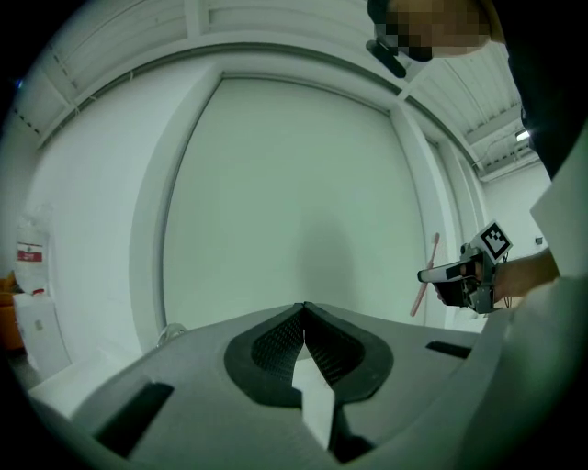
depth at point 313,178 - 63.6 cm
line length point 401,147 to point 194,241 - 159.9 cm
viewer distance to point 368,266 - 63.0 cm
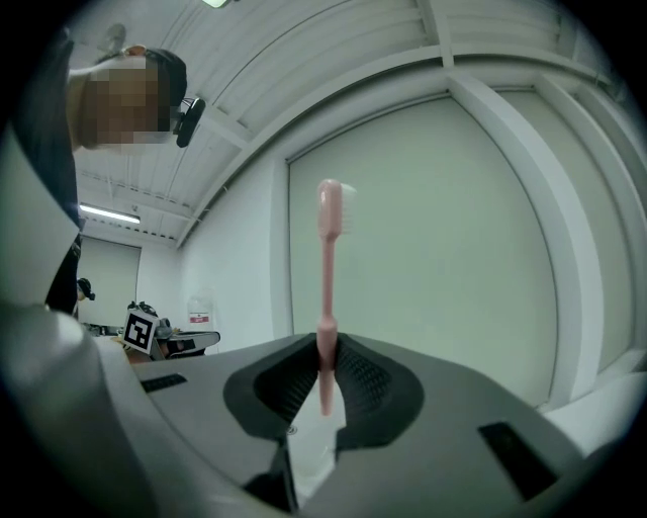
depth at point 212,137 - 112.4 cm
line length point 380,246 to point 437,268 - 29.7 cm
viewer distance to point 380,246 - 76.9 cm
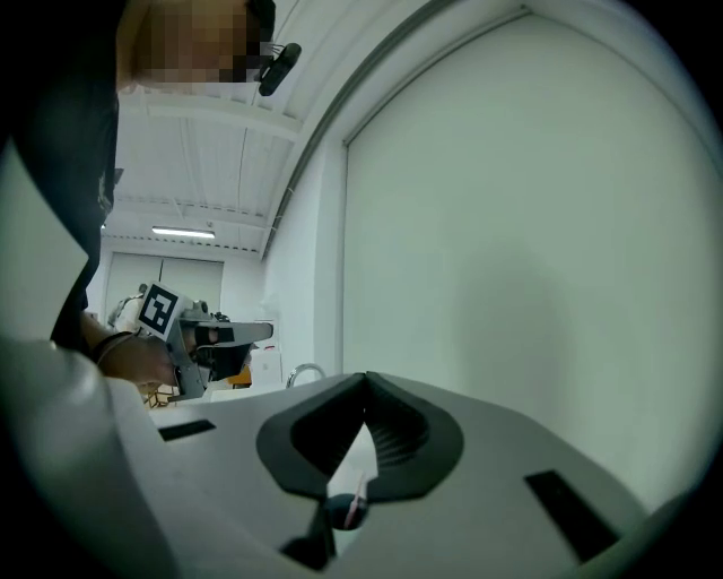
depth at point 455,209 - 44.9 cm
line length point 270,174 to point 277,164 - 20.7 cm
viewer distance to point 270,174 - 170.9 cm
